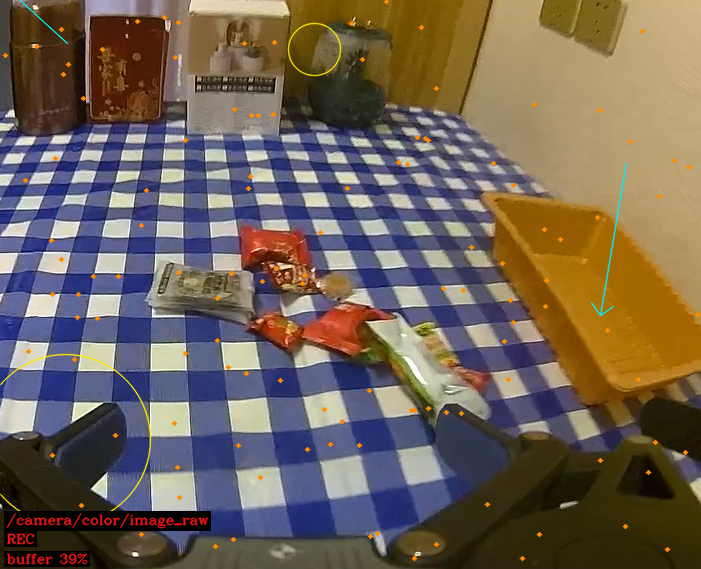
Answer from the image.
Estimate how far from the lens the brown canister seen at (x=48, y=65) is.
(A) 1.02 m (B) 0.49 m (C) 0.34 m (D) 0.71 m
B
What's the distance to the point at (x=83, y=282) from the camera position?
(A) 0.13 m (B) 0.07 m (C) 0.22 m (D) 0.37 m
D
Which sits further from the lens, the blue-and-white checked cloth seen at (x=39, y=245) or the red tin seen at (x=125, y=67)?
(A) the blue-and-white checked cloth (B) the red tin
B
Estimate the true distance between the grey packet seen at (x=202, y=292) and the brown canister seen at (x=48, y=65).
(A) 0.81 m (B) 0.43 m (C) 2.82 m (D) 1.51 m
B
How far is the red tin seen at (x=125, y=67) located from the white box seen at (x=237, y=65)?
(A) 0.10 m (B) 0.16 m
B
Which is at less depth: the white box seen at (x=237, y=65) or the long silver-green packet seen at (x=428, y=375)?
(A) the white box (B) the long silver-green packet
B
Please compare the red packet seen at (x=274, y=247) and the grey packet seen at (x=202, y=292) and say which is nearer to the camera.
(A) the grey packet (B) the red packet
A
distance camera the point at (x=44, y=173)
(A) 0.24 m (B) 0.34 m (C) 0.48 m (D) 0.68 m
C
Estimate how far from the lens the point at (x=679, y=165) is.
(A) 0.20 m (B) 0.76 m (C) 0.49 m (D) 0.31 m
C
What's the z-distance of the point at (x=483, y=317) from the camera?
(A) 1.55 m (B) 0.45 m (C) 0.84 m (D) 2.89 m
B
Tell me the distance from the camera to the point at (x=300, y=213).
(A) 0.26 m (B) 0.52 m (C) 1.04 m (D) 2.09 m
B
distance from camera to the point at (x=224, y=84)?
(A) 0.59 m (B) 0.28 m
A
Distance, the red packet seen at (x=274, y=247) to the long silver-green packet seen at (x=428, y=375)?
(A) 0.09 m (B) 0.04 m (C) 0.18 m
C
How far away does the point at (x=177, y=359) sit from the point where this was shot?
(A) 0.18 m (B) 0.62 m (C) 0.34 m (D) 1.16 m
C
